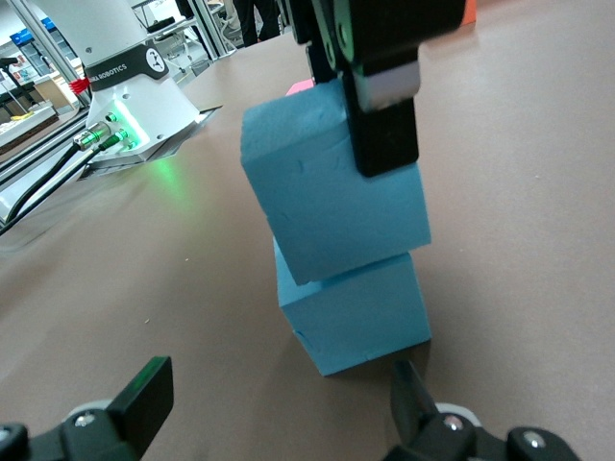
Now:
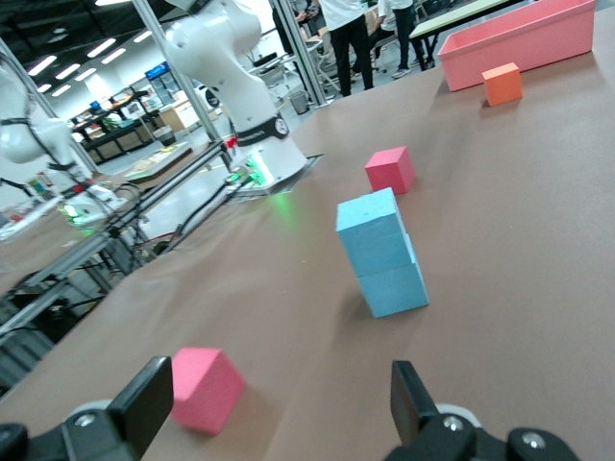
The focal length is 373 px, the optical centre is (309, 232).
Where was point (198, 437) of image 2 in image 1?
out of view
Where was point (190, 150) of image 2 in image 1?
[56, 117]
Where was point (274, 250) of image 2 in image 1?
[141, 242]
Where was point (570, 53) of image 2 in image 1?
out of view
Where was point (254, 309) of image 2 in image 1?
[89, 360]
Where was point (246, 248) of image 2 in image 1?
[98, 242]
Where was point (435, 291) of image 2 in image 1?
[436, 304]
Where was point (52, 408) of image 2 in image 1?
out of view
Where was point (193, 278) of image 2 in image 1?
[2, 300]
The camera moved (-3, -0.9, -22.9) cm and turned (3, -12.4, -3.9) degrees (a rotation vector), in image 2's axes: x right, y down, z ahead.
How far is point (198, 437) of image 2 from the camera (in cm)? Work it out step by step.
Match in image 1: out of view, so can't triangulate
Estimated depth ≈ 38.1 cm
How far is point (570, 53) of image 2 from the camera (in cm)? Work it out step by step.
Match in image 1: out of view, so can't triangulate
Estimated depth ≈ 82.6 cm
